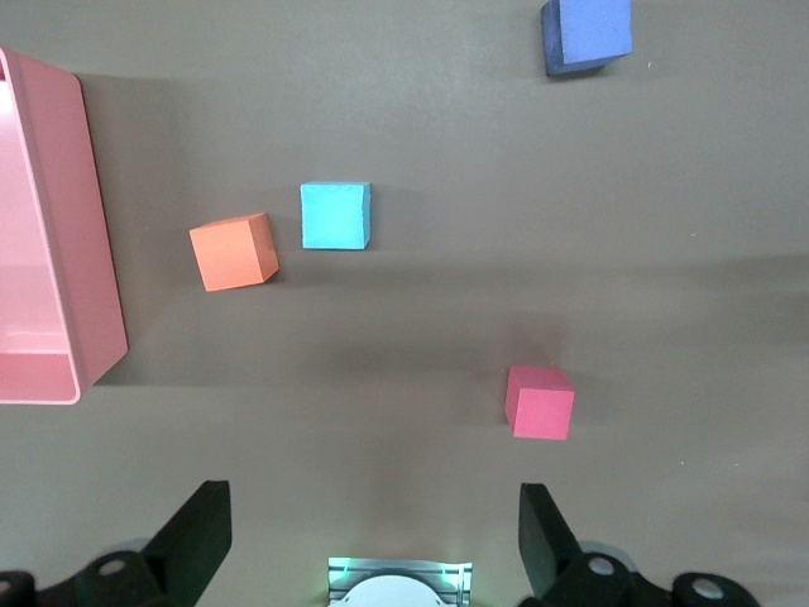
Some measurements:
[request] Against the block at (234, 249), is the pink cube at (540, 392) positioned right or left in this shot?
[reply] right
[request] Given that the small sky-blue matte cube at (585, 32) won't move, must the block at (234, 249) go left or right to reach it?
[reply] right
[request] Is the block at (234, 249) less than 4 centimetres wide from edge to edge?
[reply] Nope.
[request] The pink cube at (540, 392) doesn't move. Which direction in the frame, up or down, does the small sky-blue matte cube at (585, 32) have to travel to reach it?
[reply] down
